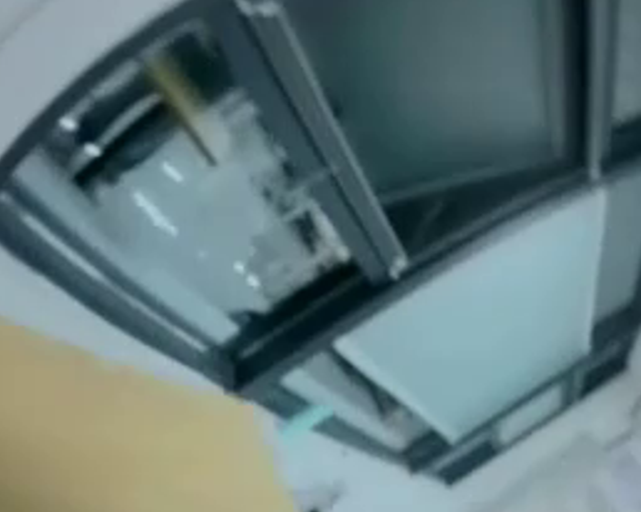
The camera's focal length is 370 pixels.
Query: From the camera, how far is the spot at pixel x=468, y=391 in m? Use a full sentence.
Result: The distance between the camera and the spot at pixel x=468, y=391 comes out to 1.86 metres.
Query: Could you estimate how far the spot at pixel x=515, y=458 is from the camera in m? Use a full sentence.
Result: From the viewpoint of this photo, the spot at pixel x=515, y=458 is 2.50 metres away.
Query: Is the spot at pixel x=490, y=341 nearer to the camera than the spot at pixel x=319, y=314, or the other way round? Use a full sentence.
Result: Comparing the spot at pixel x=319, y=314 and the spot at pixel x=490, y=341, the smaller distance from the camera belongs to the spot at pixel x=319, y=314.
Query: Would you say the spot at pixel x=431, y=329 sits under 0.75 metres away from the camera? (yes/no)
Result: no
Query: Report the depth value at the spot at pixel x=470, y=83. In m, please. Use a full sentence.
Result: The spot at pixel x=470, y=83 has a depth from the camera of 1.12 metres.
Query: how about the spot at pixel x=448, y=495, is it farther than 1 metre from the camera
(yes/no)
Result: yes
